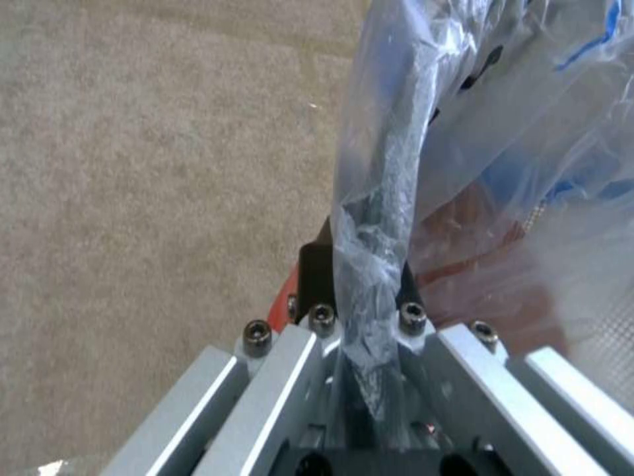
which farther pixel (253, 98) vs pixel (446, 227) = Pixel (253, 98).
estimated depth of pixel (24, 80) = 51.0 cm.
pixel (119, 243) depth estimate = 45.7 cm.
